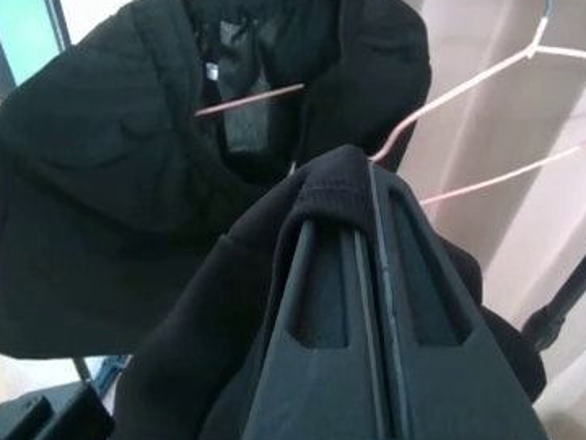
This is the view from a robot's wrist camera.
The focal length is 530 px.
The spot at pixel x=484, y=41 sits 64.8 cm from the camera.
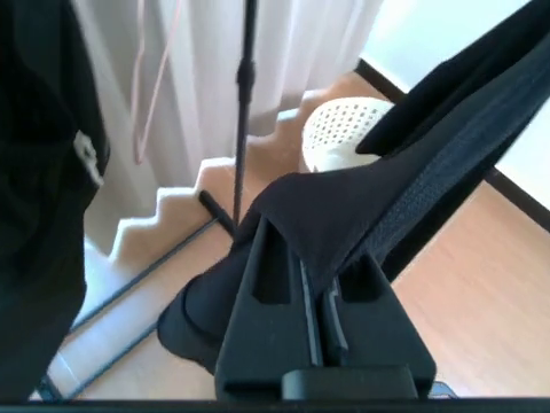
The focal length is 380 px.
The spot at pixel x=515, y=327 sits 132.8 cm from the camera.
